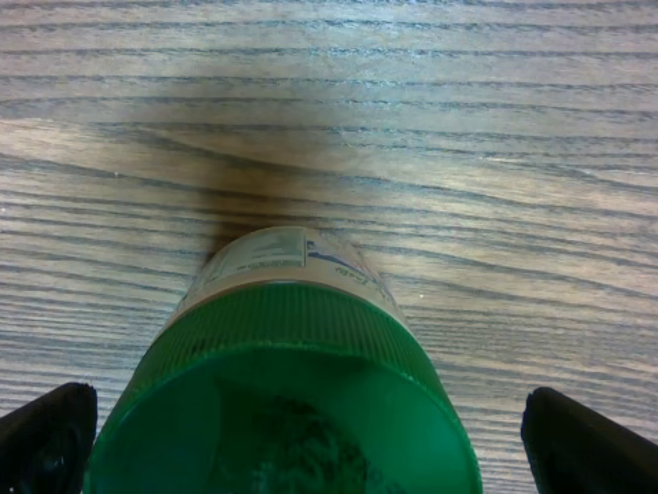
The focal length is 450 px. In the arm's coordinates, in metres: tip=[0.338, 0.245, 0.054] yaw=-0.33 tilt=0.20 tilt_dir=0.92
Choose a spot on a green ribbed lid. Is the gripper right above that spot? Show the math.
Green ribbed lid: pixel (284, 400)
Going straight down, the gripper lands at: (302, 306)
Gap right in the picture ≈ -0.006 m
Gap up in the picture ≈ 0.016 m (as if seen from straight overhead; perspective puts the point's pixel below the landing spot)
Picture right, in the arm's axes = (cos(yaw), sin(yaw)) = (cos(-0.33), sin(-0.33)) = (0.946, -0.324)
Picture up, in the arm's axes = (-sin(yaw), cos(yaw)) = (0.324, 0.946)
Move = gap right × picture right + gap up × picture up = -0.006 × (0.946, -0.324) + 0.016 × (0.324, 0.946) = (0.000, 0.017) m
New position = tip + move = (0.338, 0.245) + (0.000, 0.017) = (0.338, 0.262) m
Distance to move = √(0.000² + 0.017²) = 0.017 m
Lined up (within 0.02 m)? 0.017 < 0.02, so yes
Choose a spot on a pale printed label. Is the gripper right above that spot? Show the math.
Pale printed label: pixel (281, 254)
Going straight down, the gripper lands at: (302, 306)
Gap right in the picture ≈ -0.006 m
Gap up in the picture ≈ 0.027 m
Picture right, in the arm's axes = (cos(yaw), sin(yaw)) = (cos(-0.33), sin(-0.33)) = (0.946, -0.324)
Picture up, in the arm's axes = (-sin(yaw), cos(yaw)) = (0.324, 0.946)
Move = gap right × picture right + gap up × picture up = -0.006 × (0.946, -0.324) + 0.027 × (0.324, 0.946) = (0.003, 0.027) m
New position = tip + move = (0.338, 0.245) + (0.003, 0.027) = (0.341, 0.272) m
Distance to move = √(0.003² + 0.027²) = 0.027 m
Lined up (within 0.02 m)? 0.027 ≥ 0.02, so no
